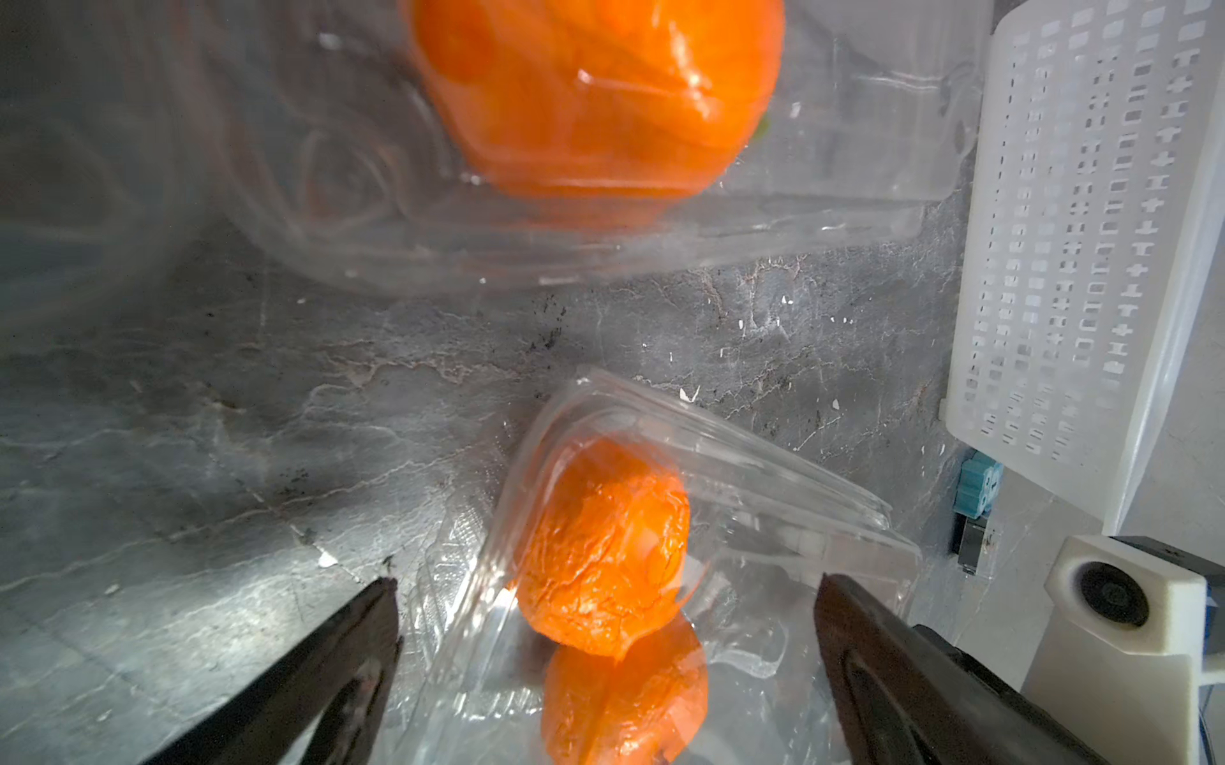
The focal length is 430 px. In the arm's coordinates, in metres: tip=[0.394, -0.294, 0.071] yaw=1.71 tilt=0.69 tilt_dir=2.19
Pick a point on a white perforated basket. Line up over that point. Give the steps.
White perforated basket: at (1099, 176)
Spot straight below the gripper: (561, 558)
Error right in the image ≈ 0.316 m
Error up in the image ≈ 0.121 m
Image right, in the arm's axes = (cos(yaw), sin(yaw)) = (cos(1.71), sin(1.71)) = (-0.139, 0.990)
Image up, in the arm's axes = (-sin(yaw), cos(yaw)) = (-0.990, -0.139)
Move = error right × image right + error up × image up = 0.316 × (-0.139, 0.990) + 0.121 × (-0.990, -0.139) = (-0.164, 0.296) m
Goal = tip + move = (0.394, -0.294) + (-0.164, 0.296) = (0.230, 0.002) m
Length of the move = √((-0.164)² + 0.296²) = 0.338 m
Lined up before moving (within 0.02 m)? 0.338 ≥ 0.02, so no
